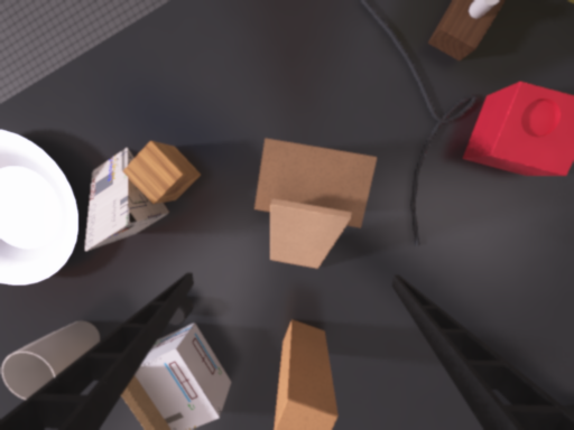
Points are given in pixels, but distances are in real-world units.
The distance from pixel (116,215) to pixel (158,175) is 0.049 m.
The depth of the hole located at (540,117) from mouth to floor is 0.004 m.
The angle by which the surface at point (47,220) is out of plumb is 90 deg.
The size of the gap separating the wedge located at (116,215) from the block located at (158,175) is 0.006 m.
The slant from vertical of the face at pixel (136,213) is 0 deg.
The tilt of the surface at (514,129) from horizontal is 0 deg.
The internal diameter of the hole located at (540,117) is 0.029 m.
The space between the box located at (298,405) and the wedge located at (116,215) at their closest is 0.178 m.
